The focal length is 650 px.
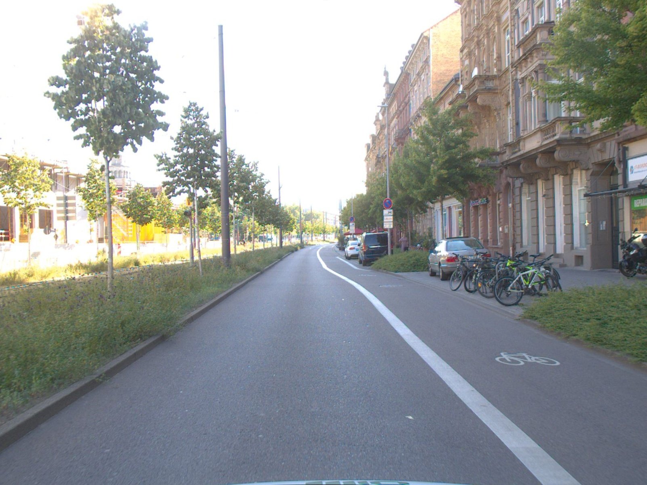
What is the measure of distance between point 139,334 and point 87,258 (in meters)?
34.7

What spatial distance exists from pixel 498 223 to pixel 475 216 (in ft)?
14.7

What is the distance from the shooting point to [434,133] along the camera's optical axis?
31.3 metres

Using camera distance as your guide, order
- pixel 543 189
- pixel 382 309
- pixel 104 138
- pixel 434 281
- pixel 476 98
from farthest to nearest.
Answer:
1. pixel 476 98
2. pixel 543 189
3. pixel 434 281
4. pixel 382 309
5. pixel 104 138

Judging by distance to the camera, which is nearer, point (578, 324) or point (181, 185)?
point (578, 324)

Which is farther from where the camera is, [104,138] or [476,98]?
[476,98]

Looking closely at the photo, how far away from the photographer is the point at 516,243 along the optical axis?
1347 inches

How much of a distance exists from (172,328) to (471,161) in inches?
953

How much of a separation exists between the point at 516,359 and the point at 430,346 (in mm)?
1540

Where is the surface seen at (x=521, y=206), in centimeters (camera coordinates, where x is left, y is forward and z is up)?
(-1016, 3353, 176)

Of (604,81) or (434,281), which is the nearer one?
(604,81)

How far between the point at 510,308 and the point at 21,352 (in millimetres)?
10236

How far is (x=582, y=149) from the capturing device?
2482 cm

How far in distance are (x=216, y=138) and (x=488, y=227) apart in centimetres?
2417

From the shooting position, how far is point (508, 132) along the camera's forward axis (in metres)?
36.3

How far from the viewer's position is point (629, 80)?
11.5 m

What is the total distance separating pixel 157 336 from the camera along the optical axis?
9.91m

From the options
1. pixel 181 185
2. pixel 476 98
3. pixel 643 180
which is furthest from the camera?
pixel 476 98

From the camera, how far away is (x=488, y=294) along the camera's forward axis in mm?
17152

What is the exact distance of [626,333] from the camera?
8.69 meters

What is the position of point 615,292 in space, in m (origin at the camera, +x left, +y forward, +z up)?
(-4.72, 10.55, -0.76)

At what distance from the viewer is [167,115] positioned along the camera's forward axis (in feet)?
40.4

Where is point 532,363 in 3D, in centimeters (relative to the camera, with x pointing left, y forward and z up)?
(-266, 831, -147)
